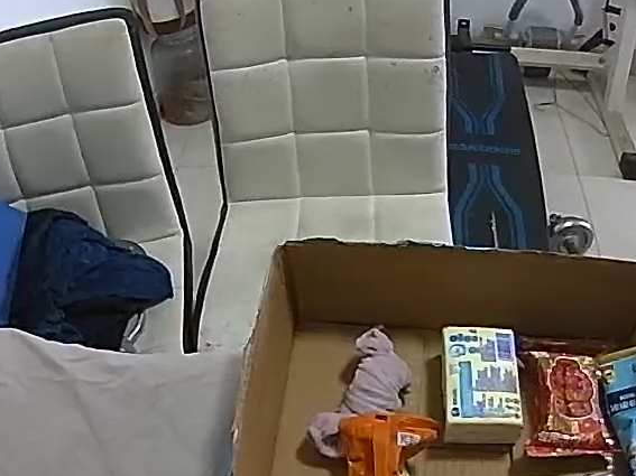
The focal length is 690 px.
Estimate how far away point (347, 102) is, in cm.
104.0
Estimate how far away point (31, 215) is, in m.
1.04
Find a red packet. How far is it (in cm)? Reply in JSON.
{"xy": [564, 402], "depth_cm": 52.2}
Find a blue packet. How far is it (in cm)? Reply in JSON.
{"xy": [632, 436], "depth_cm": 49.7}
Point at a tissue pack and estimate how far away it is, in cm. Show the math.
Location: (480, 385)
Edges: (480, 327), (484, 446)
Size in the image = sqrt((484 - 480)^2 + (446 - 327)^2) = 119 px
Actual size: about 9.7 cm
Distance from the camera = focal length * actual size / size in the image = 690 * 9.7 / 119 = 56.2 cm
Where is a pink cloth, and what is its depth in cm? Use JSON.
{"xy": [374, 374], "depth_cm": 53.7}
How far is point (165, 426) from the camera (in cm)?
57.8
